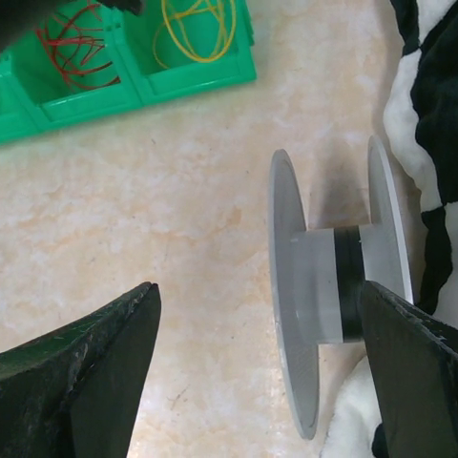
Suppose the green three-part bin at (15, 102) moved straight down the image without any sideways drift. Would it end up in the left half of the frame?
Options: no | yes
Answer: yes
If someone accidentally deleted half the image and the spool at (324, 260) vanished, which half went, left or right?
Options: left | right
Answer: right
